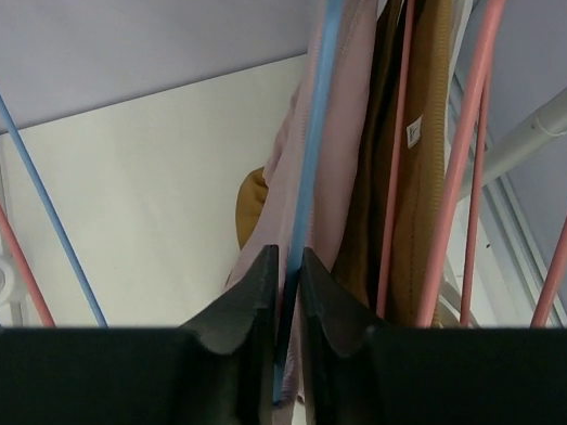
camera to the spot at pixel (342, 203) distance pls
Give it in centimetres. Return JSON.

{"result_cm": 22}

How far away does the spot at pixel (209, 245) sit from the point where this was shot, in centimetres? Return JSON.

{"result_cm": 50}

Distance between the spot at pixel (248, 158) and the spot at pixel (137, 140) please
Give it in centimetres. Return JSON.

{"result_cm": 14}

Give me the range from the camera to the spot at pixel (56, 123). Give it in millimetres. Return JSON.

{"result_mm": 534}

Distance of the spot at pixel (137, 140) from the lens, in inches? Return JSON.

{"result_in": 21}

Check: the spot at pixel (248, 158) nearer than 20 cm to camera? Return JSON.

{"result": false}

